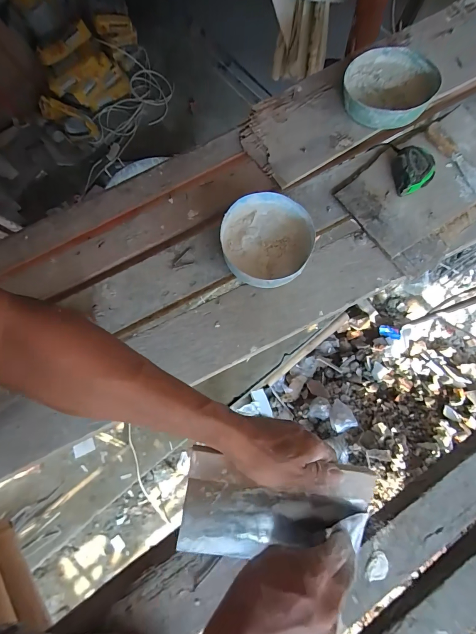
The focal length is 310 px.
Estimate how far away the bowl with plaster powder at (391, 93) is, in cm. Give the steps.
Endpoints: (342, 85), (441, 85)
True size ≈ 19.7 cm
Size in pixels = 441 - 342 = 99 px
Depth = focal length · true size / size in pixels = 310 · 19.7 / 99 = 61.7 cm
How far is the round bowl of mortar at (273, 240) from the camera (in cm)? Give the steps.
Endpoints: (266, 191), (266, 289)
True size ≈ 17.3 cm
Size in pixels = 289 - 191 = 98 px
Depth = focal length · true size / size in pixels = 310 · 17.3 / 98 = 54.7 cm
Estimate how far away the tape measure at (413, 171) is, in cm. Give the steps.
Endpoints: (411, 145), (411, 193)
True size ≈ 9.1 cm
Size in pixels = 193 - 145 = 48 px
Depth = focal length · true size / size in pixels = 310 · 9.1 / 48 = 58.8 cm
